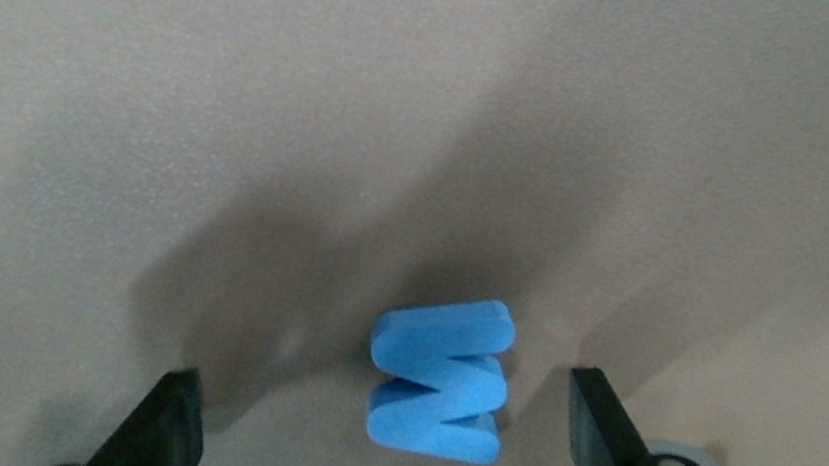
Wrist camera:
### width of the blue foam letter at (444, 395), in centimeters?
About 2.8 cm.

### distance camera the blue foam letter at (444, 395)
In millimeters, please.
About 140 mm.

